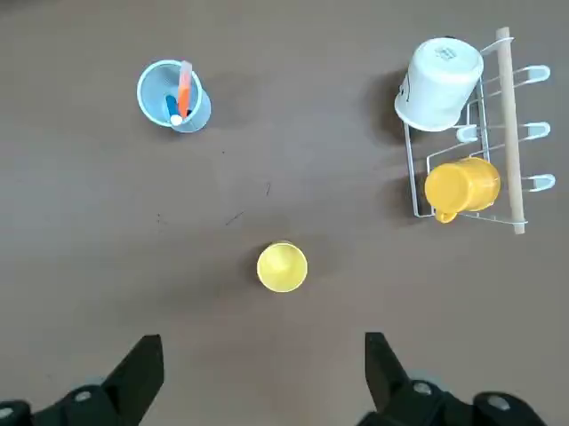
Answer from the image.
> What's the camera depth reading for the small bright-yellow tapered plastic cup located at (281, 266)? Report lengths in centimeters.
Approximately 57.1 cm
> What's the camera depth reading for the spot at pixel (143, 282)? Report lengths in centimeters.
Approximately 60.0 cm
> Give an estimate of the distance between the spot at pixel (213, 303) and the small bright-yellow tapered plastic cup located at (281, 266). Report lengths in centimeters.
Approximately 14.3 cm
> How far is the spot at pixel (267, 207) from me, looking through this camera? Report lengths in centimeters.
Approximately 58.9 cm
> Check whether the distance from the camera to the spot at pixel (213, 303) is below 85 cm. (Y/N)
Y
